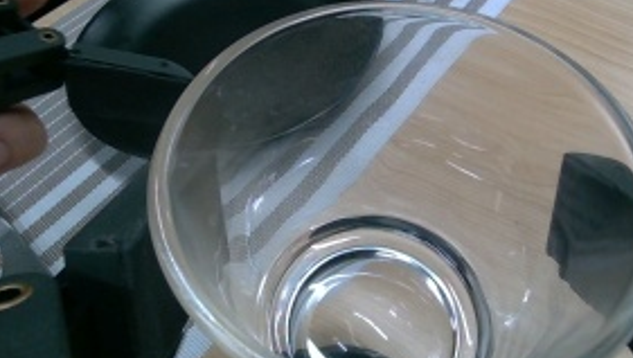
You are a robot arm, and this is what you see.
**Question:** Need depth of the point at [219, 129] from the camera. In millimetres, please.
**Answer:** about 90 mm

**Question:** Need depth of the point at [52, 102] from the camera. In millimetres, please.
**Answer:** about 356 mm

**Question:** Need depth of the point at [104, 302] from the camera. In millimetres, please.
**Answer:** about 70 mm

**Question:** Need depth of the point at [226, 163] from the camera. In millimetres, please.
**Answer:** about 96 mm

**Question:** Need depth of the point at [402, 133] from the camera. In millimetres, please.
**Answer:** about 119 mm

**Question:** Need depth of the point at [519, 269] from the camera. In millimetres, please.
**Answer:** about 106 mm

